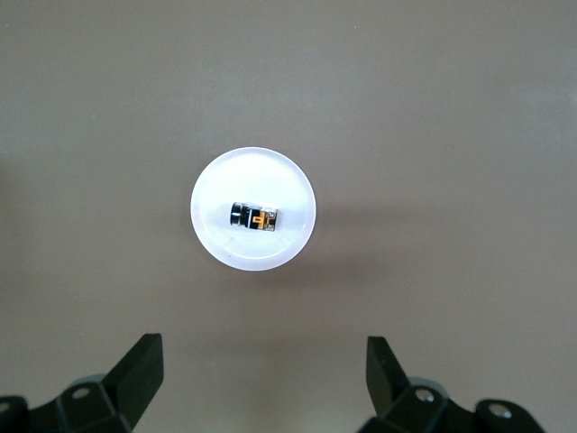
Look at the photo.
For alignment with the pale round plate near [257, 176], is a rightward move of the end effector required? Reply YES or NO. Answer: NO
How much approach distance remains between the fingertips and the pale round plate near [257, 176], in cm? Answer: The forward offset of the pale round plate near [257, 176] from the gripper's fingertips along the gripper's pointing direction is 37.6 cm.
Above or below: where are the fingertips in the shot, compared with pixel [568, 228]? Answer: The fingertips appear below pixel [568, 228] in the shot.
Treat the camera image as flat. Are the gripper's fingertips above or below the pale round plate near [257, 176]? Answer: In the camera image, the gripper's fingertips are below the pale round plate near [257, 176].
